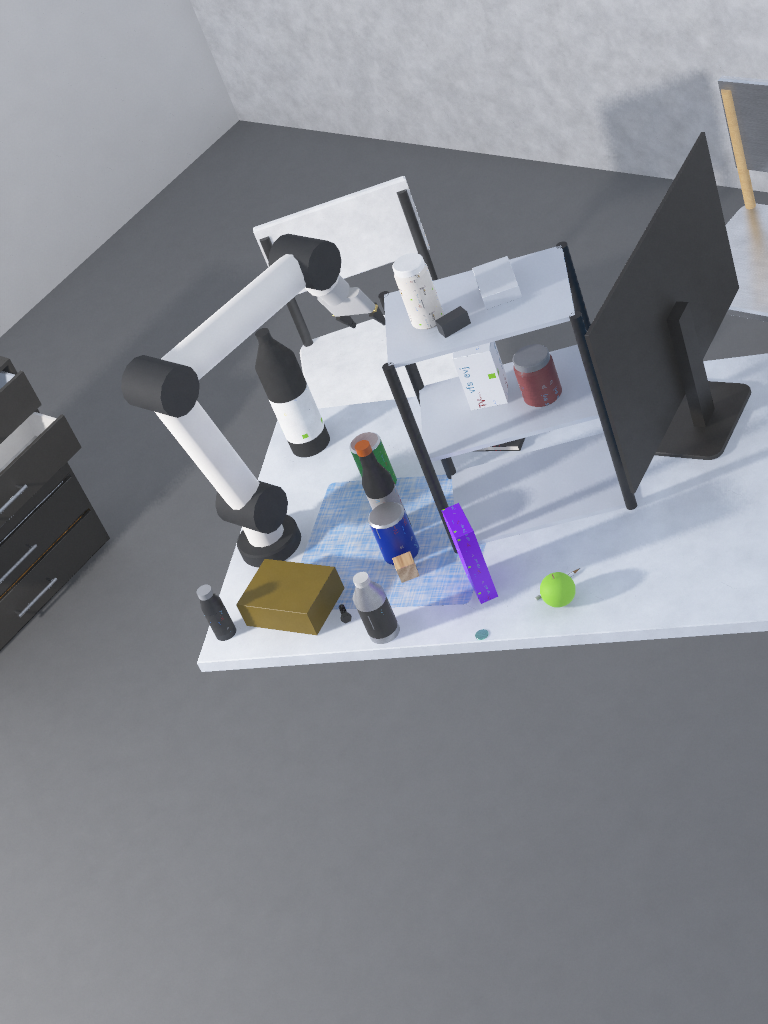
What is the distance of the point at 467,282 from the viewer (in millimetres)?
3380

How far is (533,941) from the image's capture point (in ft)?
12.896

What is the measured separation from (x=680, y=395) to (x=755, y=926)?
1.135 metres

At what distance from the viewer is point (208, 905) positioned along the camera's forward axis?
4.278 metres

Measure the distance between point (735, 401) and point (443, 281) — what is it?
65.8cm

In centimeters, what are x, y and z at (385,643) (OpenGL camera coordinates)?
(0.3, -24.8, -343.6)

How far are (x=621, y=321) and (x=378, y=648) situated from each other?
0.758m

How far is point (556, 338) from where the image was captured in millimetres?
5461

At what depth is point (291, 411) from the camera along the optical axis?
12.602ft

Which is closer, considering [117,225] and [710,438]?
[710,438]

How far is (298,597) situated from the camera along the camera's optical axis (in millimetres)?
3510

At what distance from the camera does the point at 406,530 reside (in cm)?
353.9

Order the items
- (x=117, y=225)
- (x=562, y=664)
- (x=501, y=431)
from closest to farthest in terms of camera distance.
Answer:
(x=501, y=431), (x=562, y=664), (x=117, y=225)

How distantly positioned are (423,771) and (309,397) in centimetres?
104.1

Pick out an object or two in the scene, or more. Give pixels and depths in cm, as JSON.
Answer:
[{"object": "block", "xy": [453, 321], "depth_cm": 326.3}]

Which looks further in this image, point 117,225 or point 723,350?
point 117,225

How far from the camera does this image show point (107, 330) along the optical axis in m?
6.266

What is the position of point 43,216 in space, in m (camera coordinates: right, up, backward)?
(-1.208, 1.048, -6.474)
